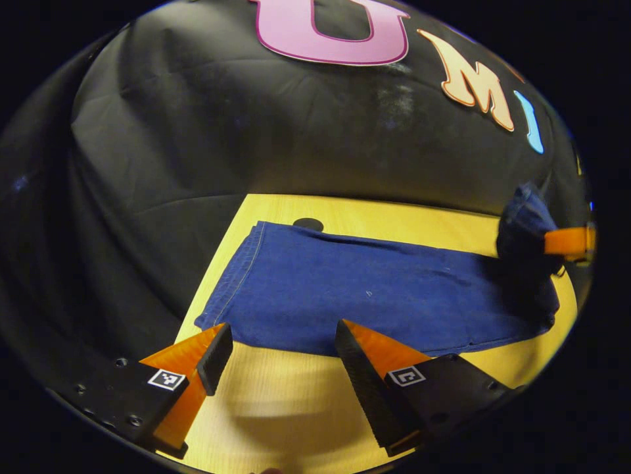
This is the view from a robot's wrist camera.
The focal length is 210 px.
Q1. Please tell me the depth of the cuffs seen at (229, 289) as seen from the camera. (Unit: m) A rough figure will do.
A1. 0.24

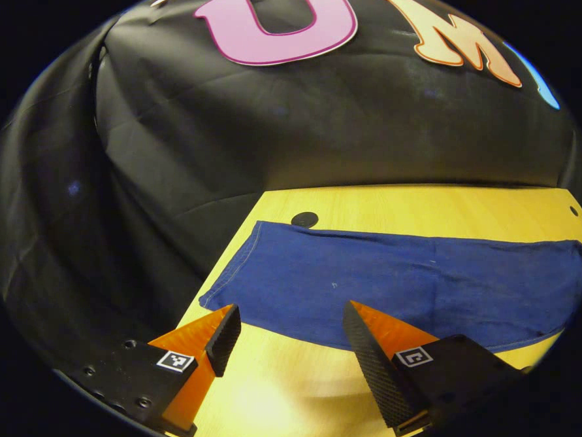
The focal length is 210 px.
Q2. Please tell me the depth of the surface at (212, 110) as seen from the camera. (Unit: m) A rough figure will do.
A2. 0.36

